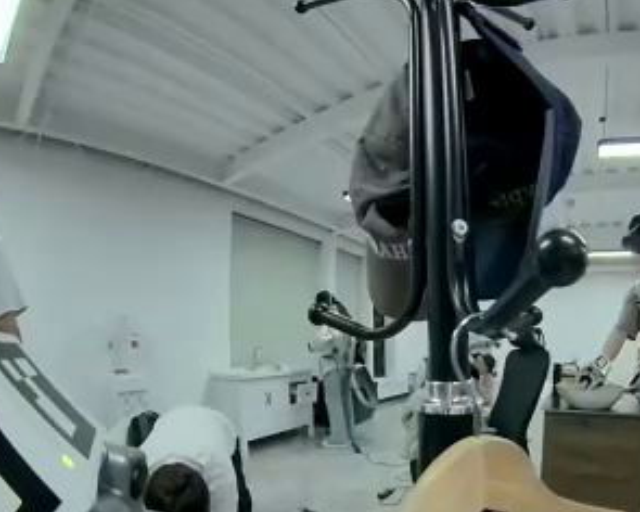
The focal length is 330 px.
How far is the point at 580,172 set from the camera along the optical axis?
10.117 ft

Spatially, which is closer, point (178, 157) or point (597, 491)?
point (597, 491)

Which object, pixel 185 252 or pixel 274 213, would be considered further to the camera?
pixel 274 213

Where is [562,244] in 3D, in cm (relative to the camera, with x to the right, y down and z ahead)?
(8.5, -1.0, 10.0)

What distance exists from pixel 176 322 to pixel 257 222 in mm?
1570

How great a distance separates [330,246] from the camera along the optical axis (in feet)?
15.787

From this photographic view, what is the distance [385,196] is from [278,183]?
3.893 metres

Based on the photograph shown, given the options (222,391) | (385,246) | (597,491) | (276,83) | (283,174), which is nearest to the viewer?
(385,246)

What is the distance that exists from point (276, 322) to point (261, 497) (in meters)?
2.319

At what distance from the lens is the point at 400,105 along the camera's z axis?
1.127 feet

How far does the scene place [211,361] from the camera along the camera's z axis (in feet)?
10.949

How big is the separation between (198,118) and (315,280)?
254.1 cm

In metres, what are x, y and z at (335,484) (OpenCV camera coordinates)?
(0.025, 1.668, 2.068)

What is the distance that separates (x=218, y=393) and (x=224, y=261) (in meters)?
1.401

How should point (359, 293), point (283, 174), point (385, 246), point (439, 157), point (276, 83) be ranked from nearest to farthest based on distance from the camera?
point (439, 157), point (385, 246), point (276, 83), point (283, 174), point (359, 293)

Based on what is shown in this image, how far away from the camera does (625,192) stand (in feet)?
9.064

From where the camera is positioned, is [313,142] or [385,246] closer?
[385,246]

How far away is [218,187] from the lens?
3.905m

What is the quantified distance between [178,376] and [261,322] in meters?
1.201

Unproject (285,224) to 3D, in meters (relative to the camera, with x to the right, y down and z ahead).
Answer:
(-0.444, -0.405, 4.517)

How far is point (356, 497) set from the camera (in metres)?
1.812

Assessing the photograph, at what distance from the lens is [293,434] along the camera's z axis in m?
3.601

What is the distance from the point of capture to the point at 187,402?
299.0 cm
